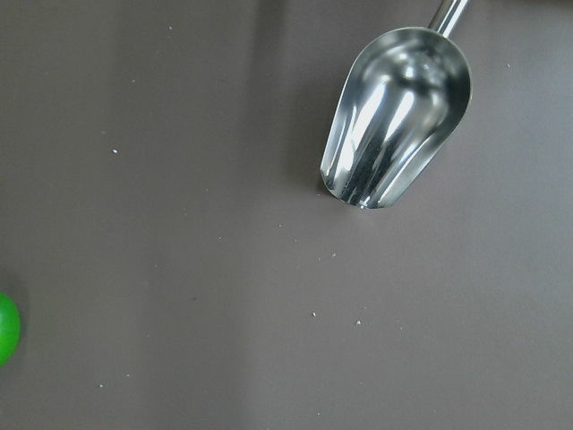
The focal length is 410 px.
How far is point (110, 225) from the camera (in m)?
0.365
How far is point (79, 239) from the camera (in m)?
0.364
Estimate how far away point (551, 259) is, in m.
0.367
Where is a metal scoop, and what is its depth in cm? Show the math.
Location: (406, 93)
Edge pixels: (347, 77), (459, 122)
Size in the image = sqrt((459 - 347)^2 + (122 - 77)^2) = 121 px
Real size ≈ 9.5 cm
Distance from the camera = focal length * real size / size in the image = 410 * 9.5 / 121 = 32.2 cm
